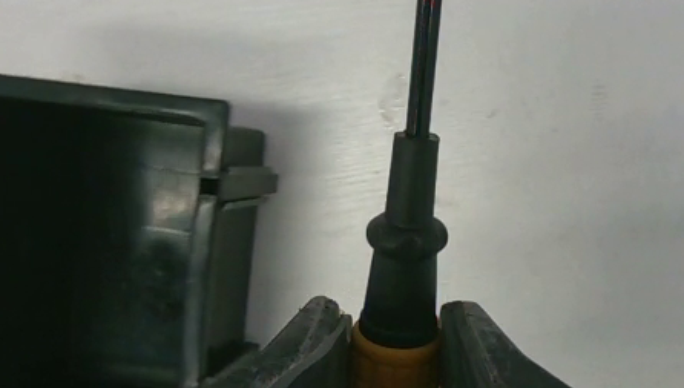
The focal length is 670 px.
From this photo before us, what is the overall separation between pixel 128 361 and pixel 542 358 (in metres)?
0.222

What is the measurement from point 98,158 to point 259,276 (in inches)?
4.22

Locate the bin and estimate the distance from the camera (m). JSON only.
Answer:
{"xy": [68, 241], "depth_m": 0.366}

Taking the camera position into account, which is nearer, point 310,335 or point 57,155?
point 310,335

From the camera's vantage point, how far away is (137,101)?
279 millimetres

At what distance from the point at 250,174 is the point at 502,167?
0.121m

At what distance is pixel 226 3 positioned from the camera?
0.352m

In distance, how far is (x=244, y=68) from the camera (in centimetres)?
35.1

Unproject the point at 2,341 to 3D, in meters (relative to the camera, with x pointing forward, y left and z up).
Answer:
(0.325, 0.159, -0.070)

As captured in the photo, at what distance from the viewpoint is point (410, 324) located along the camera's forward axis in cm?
13.2

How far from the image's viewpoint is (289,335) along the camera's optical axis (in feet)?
0.374

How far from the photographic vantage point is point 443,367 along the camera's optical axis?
0.124 metres

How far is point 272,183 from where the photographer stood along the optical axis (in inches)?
13.34

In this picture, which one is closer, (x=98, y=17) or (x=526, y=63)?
(x=526, y=63)

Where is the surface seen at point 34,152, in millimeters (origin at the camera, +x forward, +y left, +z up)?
(331, 145, 19)

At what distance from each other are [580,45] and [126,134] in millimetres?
237

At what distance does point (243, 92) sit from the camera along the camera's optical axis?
1.154ft

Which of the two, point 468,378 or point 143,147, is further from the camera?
point 143,147
